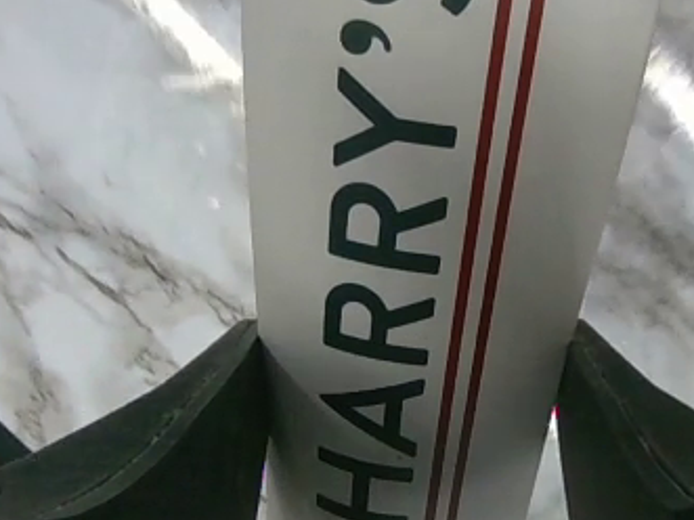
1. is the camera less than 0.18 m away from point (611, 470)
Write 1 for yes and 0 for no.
1
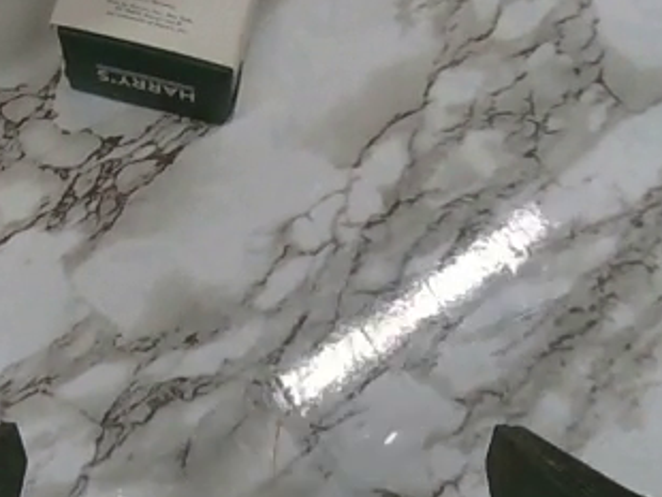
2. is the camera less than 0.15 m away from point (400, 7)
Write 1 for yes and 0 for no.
0
